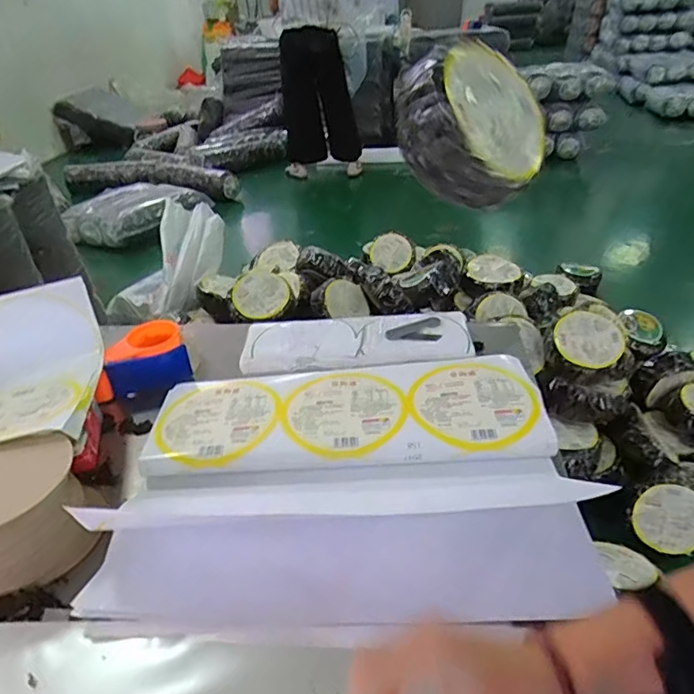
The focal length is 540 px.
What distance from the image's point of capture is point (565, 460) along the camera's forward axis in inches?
47.50

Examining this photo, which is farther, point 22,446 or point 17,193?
point 17,193

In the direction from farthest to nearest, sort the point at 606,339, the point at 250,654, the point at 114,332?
the point at 606,339
the point at 114,332
the point at 250,654

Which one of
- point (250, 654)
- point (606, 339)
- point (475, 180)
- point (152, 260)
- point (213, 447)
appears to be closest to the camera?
point (250, 654)

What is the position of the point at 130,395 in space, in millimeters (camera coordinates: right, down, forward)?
(-318, 71, 789)

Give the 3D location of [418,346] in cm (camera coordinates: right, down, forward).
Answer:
(10.3, -0.1, 77.5)

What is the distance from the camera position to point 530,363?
1.351m

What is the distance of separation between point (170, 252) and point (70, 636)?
1.836m

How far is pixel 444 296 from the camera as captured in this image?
153.4cm

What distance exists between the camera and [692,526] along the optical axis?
1190 mm

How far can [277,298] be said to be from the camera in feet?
4.807

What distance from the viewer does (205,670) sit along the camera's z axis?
449mm

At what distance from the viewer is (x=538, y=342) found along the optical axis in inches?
52.88

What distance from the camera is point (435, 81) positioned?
0.537 m

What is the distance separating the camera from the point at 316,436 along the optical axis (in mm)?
631

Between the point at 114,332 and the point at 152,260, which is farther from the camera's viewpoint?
the point at 152,260

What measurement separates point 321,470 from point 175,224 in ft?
5.939

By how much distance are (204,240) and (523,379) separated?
1.751 m

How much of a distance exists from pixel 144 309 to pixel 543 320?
1480mm

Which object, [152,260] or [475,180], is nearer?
[475,180]

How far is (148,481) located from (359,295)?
0.954 metres

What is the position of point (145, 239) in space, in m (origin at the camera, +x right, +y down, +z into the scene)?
(-1.013, -0.539, 2.710)

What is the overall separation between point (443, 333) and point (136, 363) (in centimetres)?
44.2
